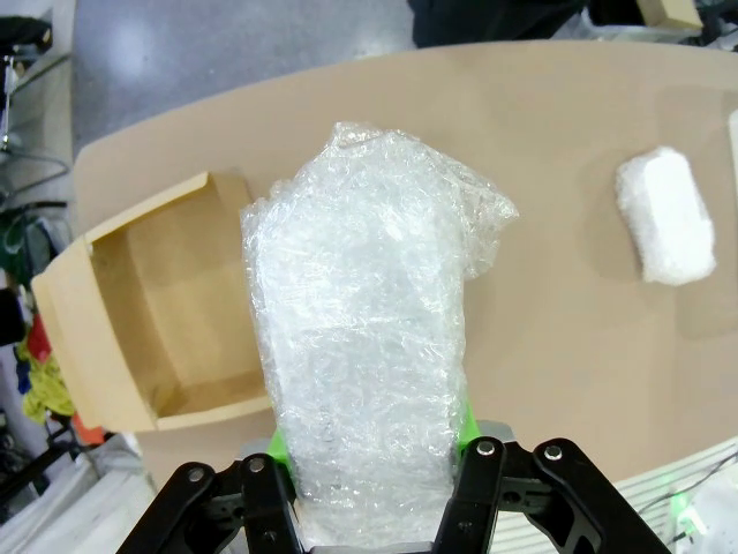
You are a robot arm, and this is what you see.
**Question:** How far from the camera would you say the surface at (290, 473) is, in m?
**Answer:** Roughly 0.11 meters.

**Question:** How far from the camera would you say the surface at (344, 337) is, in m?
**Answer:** Roughly 0.10 meters.

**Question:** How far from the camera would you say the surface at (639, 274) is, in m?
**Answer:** Roughly 0.44 meters.

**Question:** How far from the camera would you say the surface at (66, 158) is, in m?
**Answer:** Roughly 1.37 meters.

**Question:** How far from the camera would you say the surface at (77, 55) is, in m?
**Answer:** Roughly 1.32 meters.

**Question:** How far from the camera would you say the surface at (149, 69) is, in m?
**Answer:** Roughly 1.31 meters.

